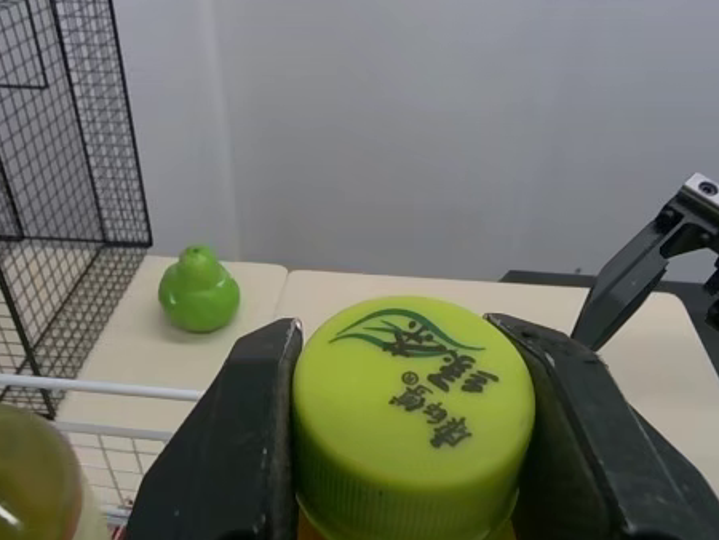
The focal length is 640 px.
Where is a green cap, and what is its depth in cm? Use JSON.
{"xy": [413, 393], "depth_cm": 7.7}
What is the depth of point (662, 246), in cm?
19.1
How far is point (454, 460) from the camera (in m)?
0.070
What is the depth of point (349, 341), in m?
0.085
